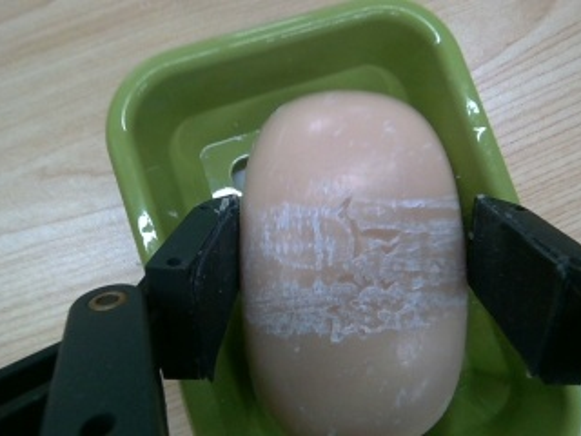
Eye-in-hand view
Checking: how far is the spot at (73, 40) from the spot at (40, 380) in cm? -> 11 cm
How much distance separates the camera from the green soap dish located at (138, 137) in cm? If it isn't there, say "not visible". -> 10 cm
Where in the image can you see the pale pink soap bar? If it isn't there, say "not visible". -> (353, 273)
